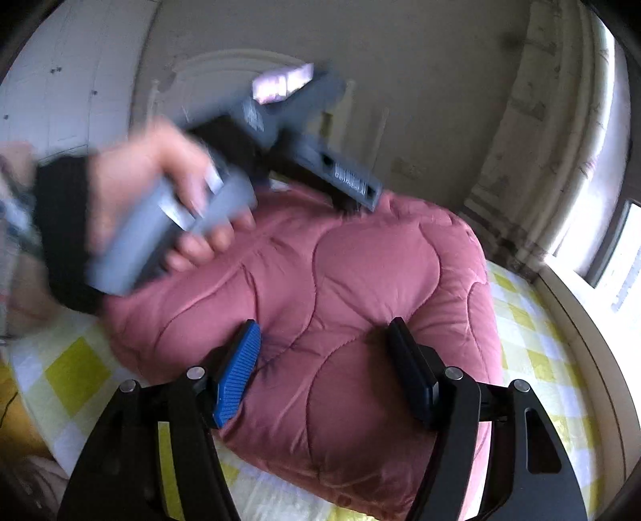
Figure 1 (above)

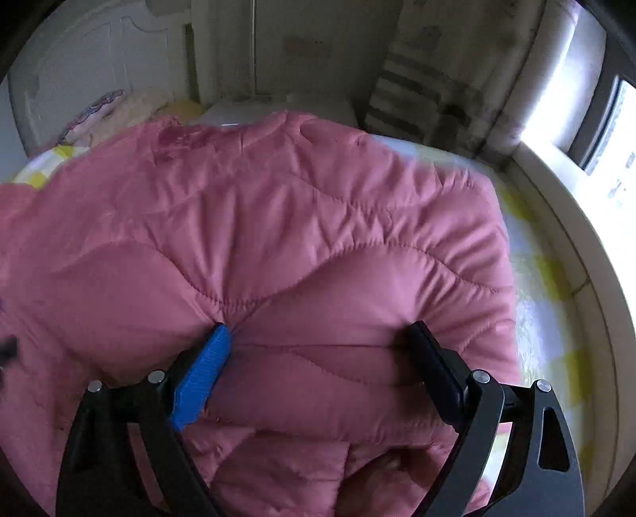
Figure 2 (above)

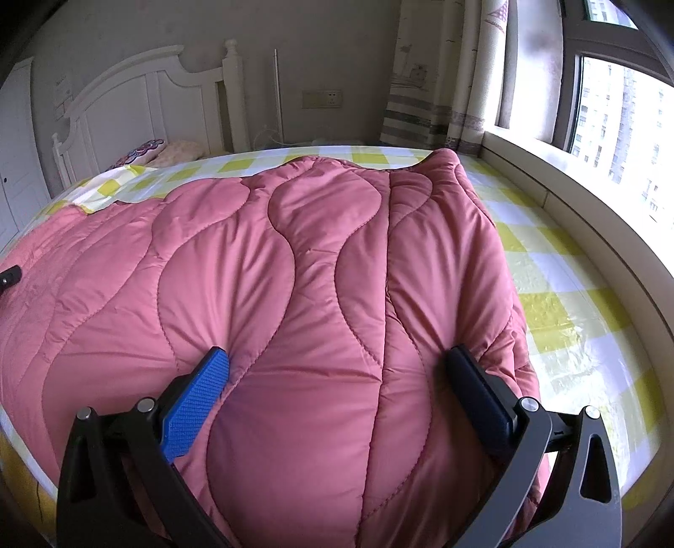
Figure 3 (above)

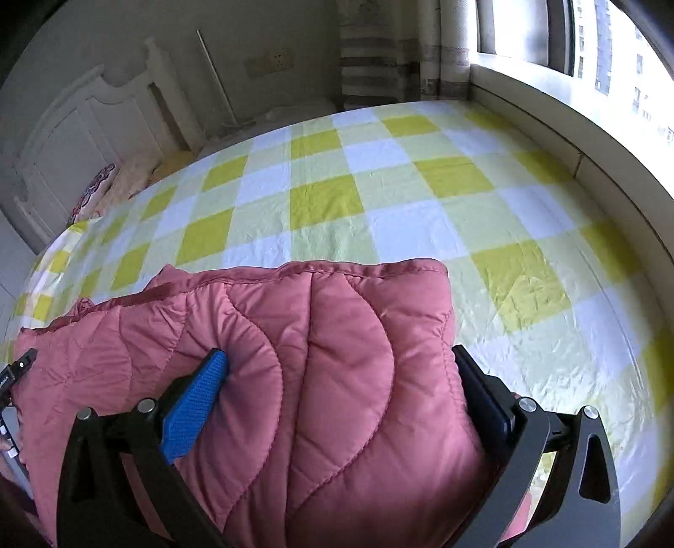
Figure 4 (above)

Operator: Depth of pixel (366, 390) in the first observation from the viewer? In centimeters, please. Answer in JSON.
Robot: {"result_cm": 9.2}
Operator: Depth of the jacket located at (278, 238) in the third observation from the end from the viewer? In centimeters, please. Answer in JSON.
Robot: {"result_cm": 11.7}
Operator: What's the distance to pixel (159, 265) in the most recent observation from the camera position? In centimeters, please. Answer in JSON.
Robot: {"result_cm": 21.3}
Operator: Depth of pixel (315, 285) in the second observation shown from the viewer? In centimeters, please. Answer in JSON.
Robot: {"result_cm": 10.4}
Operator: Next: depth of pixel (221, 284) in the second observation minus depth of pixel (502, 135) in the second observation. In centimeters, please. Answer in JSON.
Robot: {"result_cm": -13.7}
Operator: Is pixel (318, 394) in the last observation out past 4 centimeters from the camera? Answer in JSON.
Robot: {"result": true}
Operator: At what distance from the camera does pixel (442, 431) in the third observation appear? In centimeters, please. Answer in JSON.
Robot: {"result_cm": 7.7}
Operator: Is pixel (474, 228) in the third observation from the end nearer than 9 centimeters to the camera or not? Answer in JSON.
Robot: {"result": false}
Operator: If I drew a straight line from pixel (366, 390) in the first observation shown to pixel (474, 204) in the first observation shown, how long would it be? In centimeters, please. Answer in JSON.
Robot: {"result_cm": 97.1}
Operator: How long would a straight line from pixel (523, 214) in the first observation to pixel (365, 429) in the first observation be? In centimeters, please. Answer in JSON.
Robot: {"result_cm": 81.1}
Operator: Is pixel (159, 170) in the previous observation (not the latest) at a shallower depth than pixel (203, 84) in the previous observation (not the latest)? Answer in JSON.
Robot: {"result": true}
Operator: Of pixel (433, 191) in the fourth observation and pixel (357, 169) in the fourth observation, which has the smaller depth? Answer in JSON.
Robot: {"result": "pixel (433, 191) in the fourth observation"}
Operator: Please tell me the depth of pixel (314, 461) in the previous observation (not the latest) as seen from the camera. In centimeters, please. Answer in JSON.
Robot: {"result_cm": 7.0}
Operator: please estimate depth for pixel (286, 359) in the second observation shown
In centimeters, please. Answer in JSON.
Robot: {"result_cm": 9.6}
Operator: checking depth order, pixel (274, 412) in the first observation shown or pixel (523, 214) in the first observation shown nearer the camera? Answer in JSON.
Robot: {"result": "pixel (274, 412) in the first observation shown"}
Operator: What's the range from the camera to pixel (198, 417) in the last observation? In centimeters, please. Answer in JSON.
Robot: {"result_cm": 7.5}
